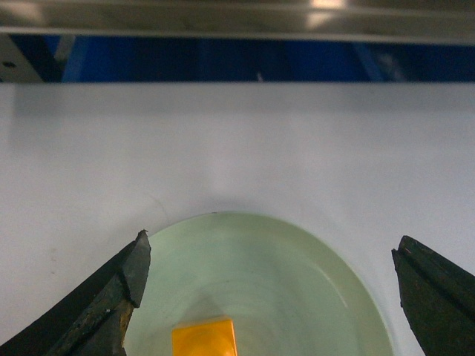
### Would you need to add to the green plate near (312, 274)'s x-coordinate to reach the centre's x?
no

### To get the green plate near (312, 274) more centred, should the arm rotate the camera a bit left?
no

